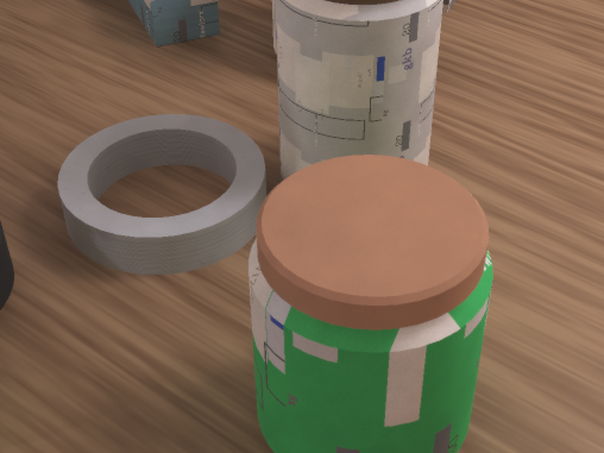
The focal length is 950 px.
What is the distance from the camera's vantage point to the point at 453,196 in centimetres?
34.1

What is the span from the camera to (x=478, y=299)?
0.327 m

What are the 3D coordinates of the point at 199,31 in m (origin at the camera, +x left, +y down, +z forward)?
(0.069, -0.130, 0.640)

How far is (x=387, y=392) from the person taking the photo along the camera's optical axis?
324 mm

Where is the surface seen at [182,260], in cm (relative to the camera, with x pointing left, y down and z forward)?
(5.8, 1.7, 46.2)

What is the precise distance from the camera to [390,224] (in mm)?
330

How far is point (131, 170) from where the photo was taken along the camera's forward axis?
52.8cm

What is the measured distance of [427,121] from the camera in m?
0.473

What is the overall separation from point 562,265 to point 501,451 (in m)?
0.120

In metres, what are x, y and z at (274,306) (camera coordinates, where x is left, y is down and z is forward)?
(0.010, 0.027, 0.325)

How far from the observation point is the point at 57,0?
689 mm

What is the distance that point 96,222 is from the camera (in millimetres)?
459

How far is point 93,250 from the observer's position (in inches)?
18.44
